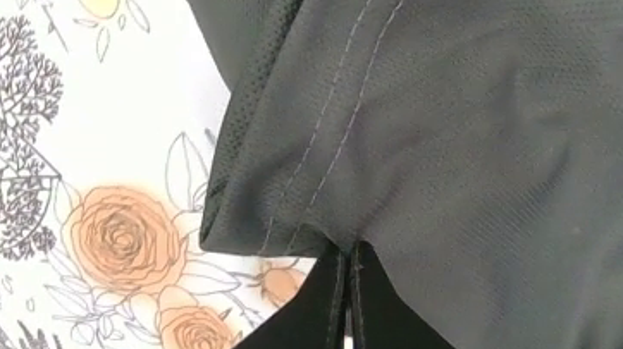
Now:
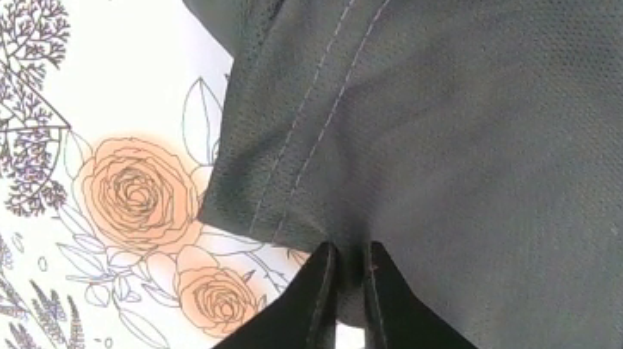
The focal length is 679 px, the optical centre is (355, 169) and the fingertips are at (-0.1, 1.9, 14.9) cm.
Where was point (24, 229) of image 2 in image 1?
[14, 272]
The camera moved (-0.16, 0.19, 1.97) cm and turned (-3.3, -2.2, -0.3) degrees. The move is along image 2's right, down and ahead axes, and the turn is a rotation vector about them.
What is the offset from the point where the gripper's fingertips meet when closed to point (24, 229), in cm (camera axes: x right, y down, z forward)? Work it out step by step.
In image 1: (14, 272)
Lens distortion: small
Without the rotation = (14, 272) rotated by (3.3, 2.2, 0.3) degrees = (48, 229)
Disparity in x = 48 - 24 = 24 px
Pixels from centre = 48 - 355 = -307 px
Depth = (focal length * move right - pixels from centre * move ahead) / disparity = (679 * (-0.16) - (-307) * 1.97) / 24 = (-108.64 - (-604.79)) / 24 = 496.15 / 24 = 20.7 cm
Right of the camera = (x - centre x) * depth / focal length = (24 - 355) * 20.7 / 679 = -10.1 cm
Down from the camera = (y - centre y) * depth / focal length = (229 - 169) * 20.7 / 679 = 1.8 cm
From the fingertips = (right, down, depth) - fingertips = (-10.1, 1.8, 20.7) - (-0.1, 1.9, 14.9) = (-10.0, -0.1, 5.8) cm
Is that point where the fingertips would close? no
